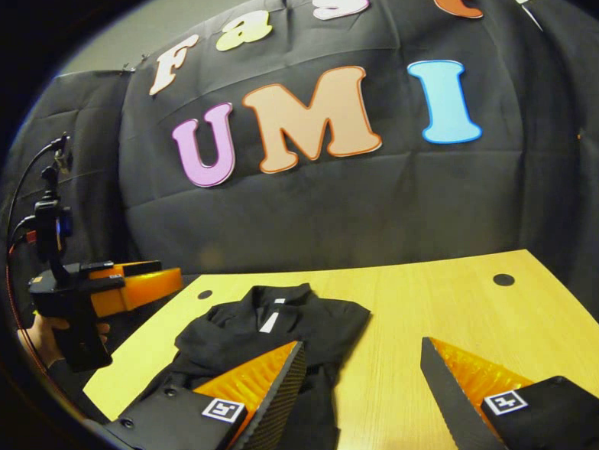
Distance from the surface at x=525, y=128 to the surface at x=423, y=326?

Roughly 62.5 centimeters.

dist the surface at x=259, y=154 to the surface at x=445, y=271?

Roughly 63.3 centimeters.

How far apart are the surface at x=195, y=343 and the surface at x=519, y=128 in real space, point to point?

Roughly 99.0 centimeters.

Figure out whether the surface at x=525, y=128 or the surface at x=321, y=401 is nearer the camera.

The surface at x=321, y=401.

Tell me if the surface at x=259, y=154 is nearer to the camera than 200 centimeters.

Yes.

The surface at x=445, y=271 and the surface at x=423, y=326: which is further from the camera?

The surface at x=445, y=271.

